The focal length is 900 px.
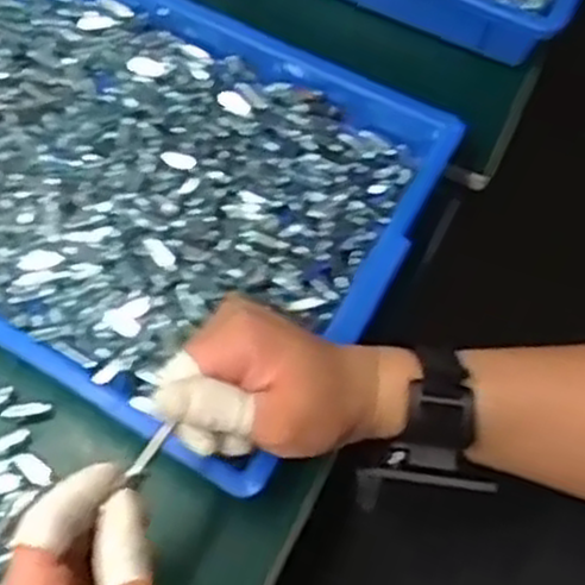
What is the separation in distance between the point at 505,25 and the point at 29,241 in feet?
1.20

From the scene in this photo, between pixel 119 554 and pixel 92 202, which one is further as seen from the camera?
pixel 92 202

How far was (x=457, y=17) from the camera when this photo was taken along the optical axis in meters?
0.67

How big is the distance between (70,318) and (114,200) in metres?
0.09

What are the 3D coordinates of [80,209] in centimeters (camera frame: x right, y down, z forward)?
(-14.1, -5.5, 58.6)

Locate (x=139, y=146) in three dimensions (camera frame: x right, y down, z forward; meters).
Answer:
(-0.105, -0.100, 0.609)

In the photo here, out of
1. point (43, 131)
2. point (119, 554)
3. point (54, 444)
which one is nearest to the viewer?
point (119, 554)

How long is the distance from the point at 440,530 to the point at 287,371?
0.16 meters

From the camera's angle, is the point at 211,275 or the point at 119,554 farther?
the point at 211,275

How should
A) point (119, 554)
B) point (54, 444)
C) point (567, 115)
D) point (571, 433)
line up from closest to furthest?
point (119, 554) < point (571, 433) < point (54, 444) < point (567, 115)

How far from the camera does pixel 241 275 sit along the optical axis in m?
0.58

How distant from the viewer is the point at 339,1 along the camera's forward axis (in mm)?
707

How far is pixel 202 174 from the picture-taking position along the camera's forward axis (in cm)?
61.2

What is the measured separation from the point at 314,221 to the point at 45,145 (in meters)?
0.19

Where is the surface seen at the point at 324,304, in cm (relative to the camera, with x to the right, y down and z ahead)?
(1.9, 0.7, 58.4)

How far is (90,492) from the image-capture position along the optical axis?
0.42 meters

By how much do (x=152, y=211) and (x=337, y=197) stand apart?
12.6cm

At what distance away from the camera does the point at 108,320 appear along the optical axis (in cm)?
55.0

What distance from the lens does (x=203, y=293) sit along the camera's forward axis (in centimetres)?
56.5

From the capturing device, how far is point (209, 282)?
22.49 inches

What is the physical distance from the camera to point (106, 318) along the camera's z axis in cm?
55.2

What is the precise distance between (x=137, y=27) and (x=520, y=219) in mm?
907

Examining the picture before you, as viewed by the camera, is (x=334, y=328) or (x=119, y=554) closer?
(x=119, y=554)
